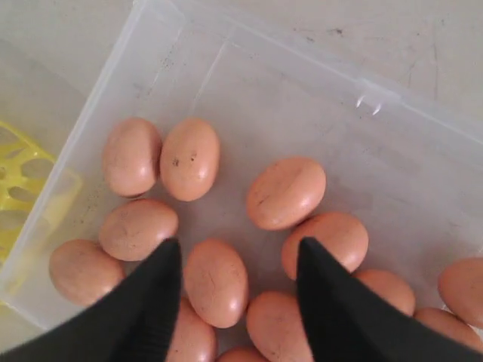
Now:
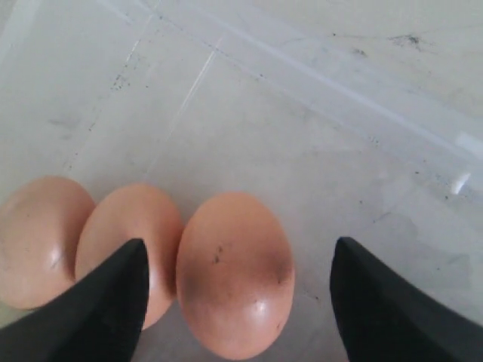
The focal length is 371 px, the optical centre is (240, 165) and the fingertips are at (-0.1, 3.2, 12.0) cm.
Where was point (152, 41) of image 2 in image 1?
[186, 37]
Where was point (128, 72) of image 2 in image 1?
[172, 56]
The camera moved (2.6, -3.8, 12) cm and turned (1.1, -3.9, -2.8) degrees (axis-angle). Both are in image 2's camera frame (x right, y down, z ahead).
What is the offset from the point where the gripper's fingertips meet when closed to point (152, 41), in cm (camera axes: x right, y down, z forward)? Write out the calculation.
In image 1: (186, 37)
Lens distortion: small
Without the rotation = (186, 37) rotated by (-1.1, 3.9, 2.8) degrees = (218, 44)
Shift in x = 218 - 152 = 66 px
Pixels from centre = 218 - 240 = -22 px
Depth = (focal length * move right - pixels from centre * move ahead) / shift = (371 * 2.6 - (-22) * 12) / 66 = (964.6 - (-264)) / 66 = 1228.6 / 66 = 18.6 cm
Right of the camera = (x - centre x) * depth / focal length = (152 - 240) * 18.6 / 371 = -4.4 cm
Down from the camera = (y - centre y) * depth / focal length = (41 - 165) * 18.6 / 371 = -6.2 cm
From the fingertips = (right, down, depth) - fingertips = (-4.4, -6.2, 18.6) - (-0.1, 3.2, 12.0) = (-4.3, -9.4, 6.6) cm
Would closing now pinch that exact spot? no
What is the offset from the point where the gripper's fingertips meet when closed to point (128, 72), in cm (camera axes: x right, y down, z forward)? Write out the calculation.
In image 1: (172, 56)
Lens distortion: small
Without the rotation = (172, 56) rotated by (-1.1, 3.9, 2.8) degrees = (203, 62)
Shift in x = 203 - 128 = 75 px
Pixels from centre = 203 - 240 = -37 px
Depth = (focal length * move right - pixels from centre * move ahead) / shift = (371 * 2.6 - (-37) * 12) / 75 = (964.6 - (-444)) / 75 = 1408.6 / 75 = 18.8 cm
Right of the camera = (x - centre x) * depth / focal length = (128 - 240) * 18.8 / 371 = -5.7 cm
Down from the camera = (y - centre y) * depth / focal length = (72 - 165) * 18.8 / 371 = -4.7 cm
From the fingertips = (right, down, depth) - fingertips = (-5.7, -4.7, 18.8) - (-0.1, 3.2, 12.0) = (-5.6, -7.9, 6.8) cm
Would closing now pinch that exact spot? no
